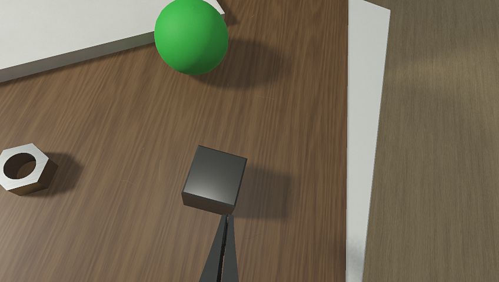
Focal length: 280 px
Question: The gripper needs to line up with the cube at pixel 213,181; what side-to-side move does that take in centimetres?
Answer: For the cube at pixel 213,181: 1.3 centimetres to the left.

Question: From the fingertips, how would one move along the gripper's axes to arrive at the ball at pixel 191,36 in centimetres?
Answer: 3.5 centimetres to the left, 8.9 centimetres up and 11.6 centimetres forward.

Question: Is the cube at pixel 213,181 still farther away than 2.3 centimetres along the line the tool tip is pointing?
Answer: Yes

Question: Is the nut at pixel 19,160 left or right of the gripper, and by how much in centimetres?
Answer: For the nut at pixel 19,160: 16.3 centimetres to the left.

Question: How far would the fingers have to move in a straight line to touch the surface at 24,184 in centimetres?
Answer: 15.2 centimetres.

Question: Move the end effector until it points at the surface at 365,45 — how far in each direction, sideways and vertical in centimetres?
Answer: Move 15.4 centimetres to the right and 7.0 centimetres up to align with the surface at 365,45.

Question: If I'm looking through this camera, how far away is the nut at pixel 19,160 in centimetres?
Answer: Close to 21.3 centimetres.

Question: Along the hand's own axes, what displacement gets it to the surface at 200,163 in centimetres?
Answer: 2.3 centimetres to the left, 0.7 centimetres up and 5.2 centimetres forward in the hand's frame.

